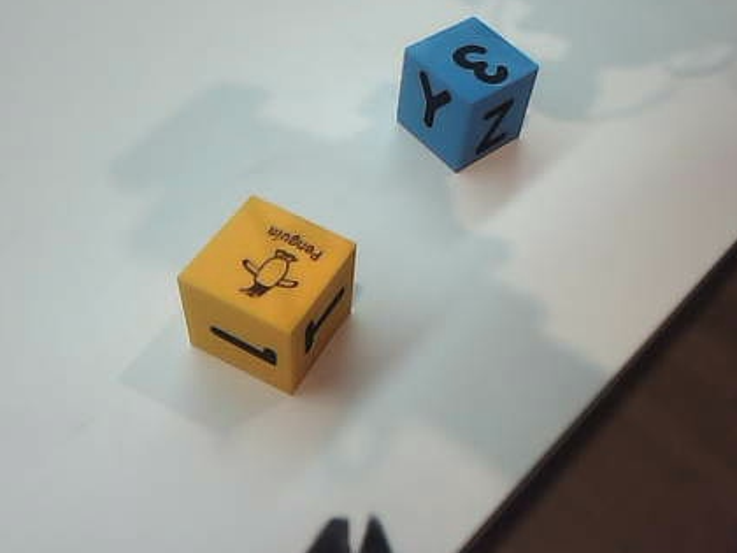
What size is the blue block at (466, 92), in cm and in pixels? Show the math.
Physical span ≈ 7.7 cm
Opposite edges: (412, 45), (517, 136)
Span in pixels = √((517 - 412)² + (136 - 45)²) = 139 px
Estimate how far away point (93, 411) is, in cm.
31.6
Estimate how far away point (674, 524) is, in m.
1.06
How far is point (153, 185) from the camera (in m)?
0.39
